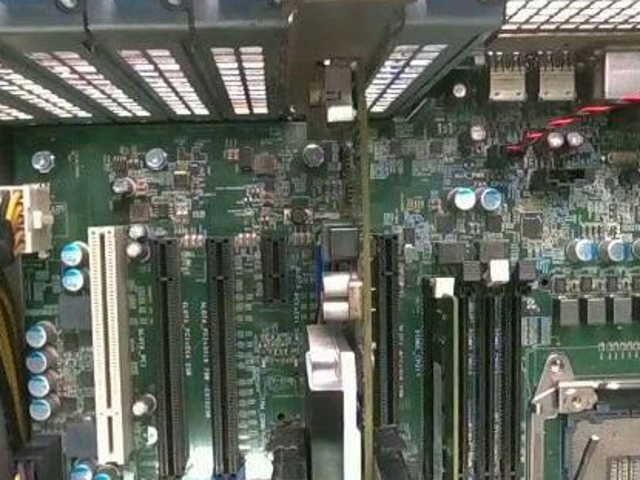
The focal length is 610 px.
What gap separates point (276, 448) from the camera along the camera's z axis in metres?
0.135

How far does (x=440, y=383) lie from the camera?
22.5 cm

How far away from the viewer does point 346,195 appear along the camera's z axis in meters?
0.225

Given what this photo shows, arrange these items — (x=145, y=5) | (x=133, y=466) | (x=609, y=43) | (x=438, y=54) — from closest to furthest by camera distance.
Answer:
(x=145, y=5) < (x=438, y=54) < (x=609, y=43) < (x=133, y=466)

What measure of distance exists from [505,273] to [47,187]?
0.168 meters

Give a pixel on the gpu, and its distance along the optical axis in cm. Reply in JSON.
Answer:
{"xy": [341, 391], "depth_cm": 13.1}

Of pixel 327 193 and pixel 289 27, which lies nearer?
pixel 289 27

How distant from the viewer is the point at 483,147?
0.232 metres

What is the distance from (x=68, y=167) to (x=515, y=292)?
0.562 feet

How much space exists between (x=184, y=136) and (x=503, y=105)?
0.120 m

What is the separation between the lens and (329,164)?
22.9 centimetres

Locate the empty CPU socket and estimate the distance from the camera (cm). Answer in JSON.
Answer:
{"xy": [626, 443], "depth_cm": 23.7}

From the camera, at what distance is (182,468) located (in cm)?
22.5

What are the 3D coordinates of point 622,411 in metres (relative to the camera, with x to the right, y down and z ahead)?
(0.118, 0.067, 0.237)

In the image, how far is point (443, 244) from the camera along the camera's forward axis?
0.229m

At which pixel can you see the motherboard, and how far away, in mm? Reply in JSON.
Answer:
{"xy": [242, 189], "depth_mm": 227}

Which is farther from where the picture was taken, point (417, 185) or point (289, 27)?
point (417, 185)

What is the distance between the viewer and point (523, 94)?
0.217 meters

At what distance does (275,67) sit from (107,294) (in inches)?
4.30

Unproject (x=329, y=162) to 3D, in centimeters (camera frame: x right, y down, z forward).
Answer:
(0.3, -2.9, 22.9)
